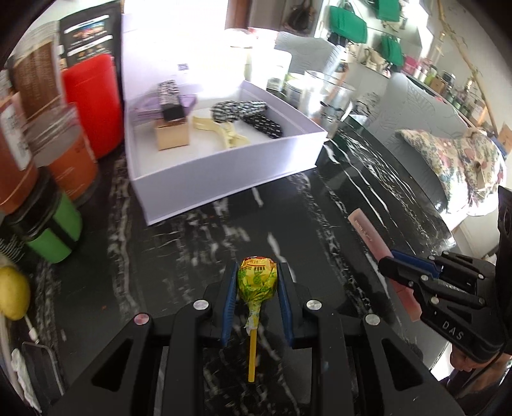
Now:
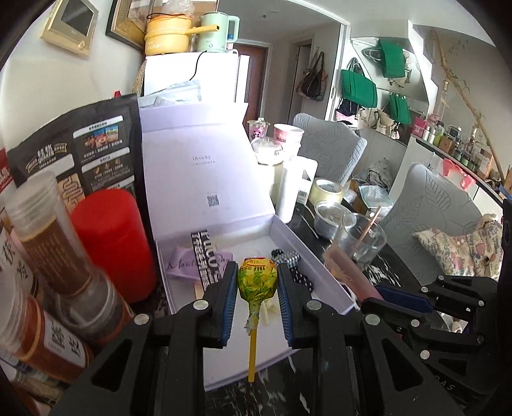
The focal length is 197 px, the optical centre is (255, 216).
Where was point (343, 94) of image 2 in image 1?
[331, 27]
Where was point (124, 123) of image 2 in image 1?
[110, 19]
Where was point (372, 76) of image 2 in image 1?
[363, 16]
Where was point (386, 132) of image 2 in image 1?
[376, 69]
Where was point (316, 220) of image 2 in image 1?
[289, 95]
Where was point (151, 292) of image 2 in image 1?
[116, 147]
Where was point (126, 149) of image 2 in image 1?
[109, 36]
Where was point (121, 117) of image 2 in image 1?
[107, 16]
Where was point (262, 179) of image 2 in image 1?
[233, 56]
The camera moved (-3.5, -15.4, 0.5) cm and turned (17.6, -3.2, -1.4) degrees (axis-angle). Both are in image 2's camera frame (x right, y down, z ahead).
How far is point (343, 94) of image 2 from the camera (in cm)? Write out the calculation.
In image 1: (331, 27)
Lens distortion: too large to triangulate
Depth by eye ≈ 148.6 cm
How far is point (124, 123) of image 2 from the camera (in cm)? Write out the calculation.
In image 1: (110, 19)
Lens distortion: too large to triangulate
Depth by eye ≈ 23.3 cm
